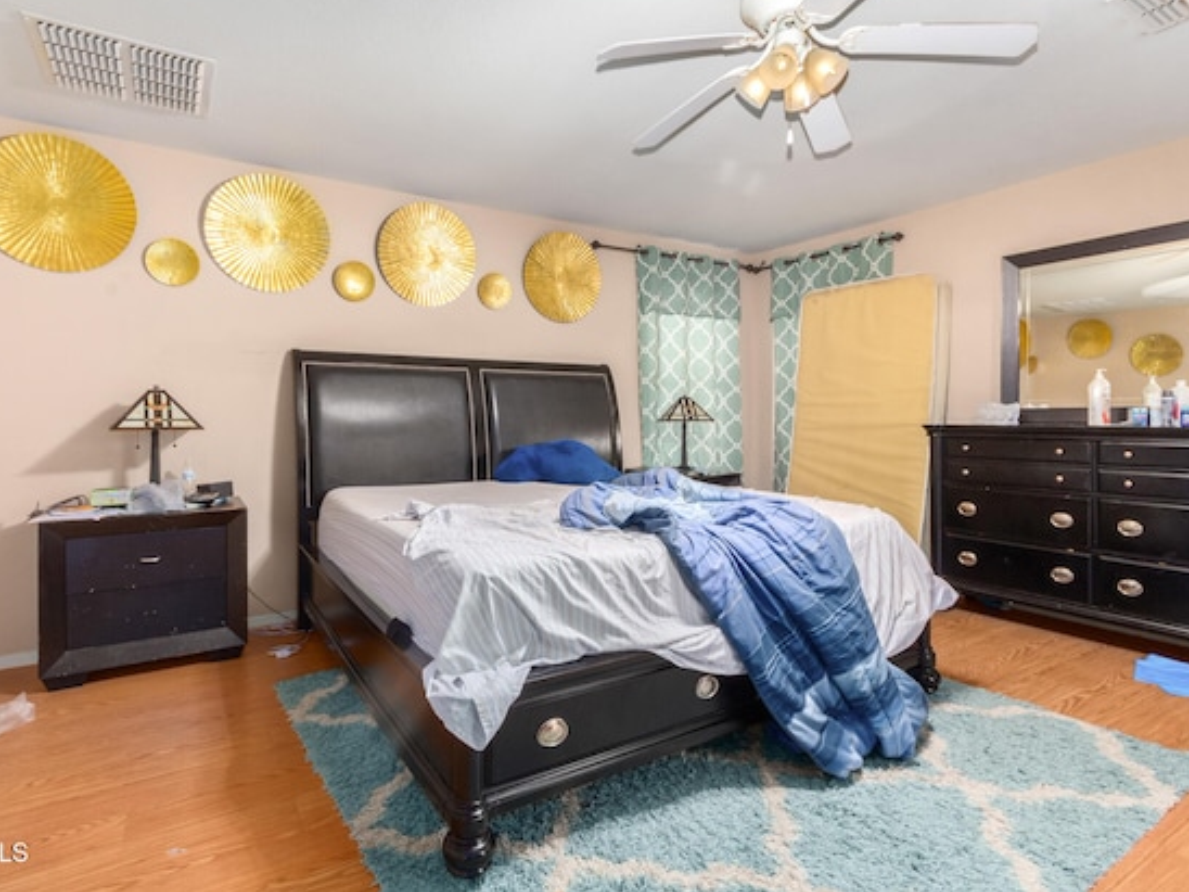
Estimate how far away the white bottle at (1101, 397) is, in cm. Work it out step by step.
Endpoints: (1099, 368), (1099, 426)
True size ≈ 29.4 cm
Size in the image = 426 − 368 = 58 px
Focal length ≈ 650 px
Depth = focal length × true size ÷ size in the image = 650 × 29.4 ÷ 58 = 329.5 cm
